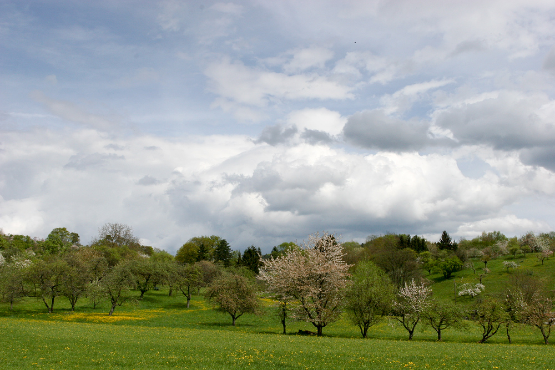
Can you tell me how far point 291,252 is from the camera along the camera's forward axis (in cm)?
4506

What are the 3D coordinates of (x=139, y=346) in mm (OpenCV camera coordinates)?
(-10536, 12380, 24641)

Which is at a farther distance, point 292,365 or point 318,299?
point 318,299

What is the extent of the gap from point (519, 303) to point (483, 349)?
15.3m

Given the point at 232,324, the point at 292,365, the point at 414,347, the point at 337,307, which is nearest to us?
the point at 292,365

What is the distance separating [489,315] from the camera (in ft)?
110

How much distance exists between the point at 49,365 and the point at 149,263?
51.6 metres

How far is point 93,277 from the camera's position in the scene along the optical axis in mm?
58406

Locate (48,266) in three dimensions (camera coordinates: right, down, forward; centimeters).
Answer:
(-3600, 1280, 5059)

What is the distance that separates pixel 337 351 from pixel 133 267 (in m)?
51.8

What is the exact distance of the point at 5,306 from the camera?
52.7m

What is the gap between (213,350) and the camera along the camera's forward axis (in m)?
23.4

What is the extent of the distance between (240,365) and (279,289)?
68.0 feet

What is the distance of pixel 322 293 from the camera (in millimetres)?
39250

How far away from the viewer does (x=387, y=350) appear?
78.2 feet

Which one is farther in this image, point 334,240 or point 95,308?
point 95,308

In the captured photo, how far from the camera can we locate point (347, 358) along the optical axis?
21453 millimetres

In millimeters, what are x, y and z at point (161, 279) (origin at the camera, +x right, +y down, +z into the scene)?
(-24036, 19713, 67000)

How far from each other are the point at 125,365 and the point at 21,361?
21.7 feet

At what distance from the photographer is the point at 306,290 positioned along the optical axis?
38906 millimetres

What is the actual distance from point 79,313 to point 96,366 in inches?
1447

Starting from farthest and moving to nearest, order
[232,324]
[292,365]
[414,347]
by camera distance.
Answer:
1. [232,324]
2. [414,347]
3. [292,365]

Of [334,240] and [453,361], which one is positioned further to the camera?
[334,240]
